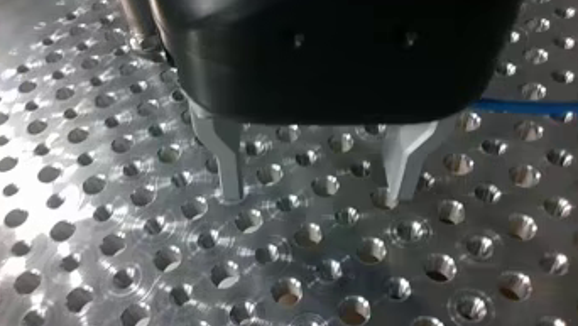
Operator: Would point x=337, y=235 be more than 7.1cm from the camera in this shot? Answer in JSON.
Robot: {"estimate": true}
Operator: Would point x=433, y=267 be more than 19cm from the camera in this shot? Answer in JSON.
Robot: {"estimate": false}
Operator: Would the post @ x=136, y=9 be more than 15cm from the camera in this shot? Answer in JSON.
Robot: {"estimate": true}
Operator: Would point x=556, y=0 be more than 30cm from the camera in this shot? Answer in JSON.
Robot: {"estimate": false}
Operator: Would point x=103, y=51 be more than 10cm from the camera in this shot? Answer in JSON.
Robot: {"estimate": true}
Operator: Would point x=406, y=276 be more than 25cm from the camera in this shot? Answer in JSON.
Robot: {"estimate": false}
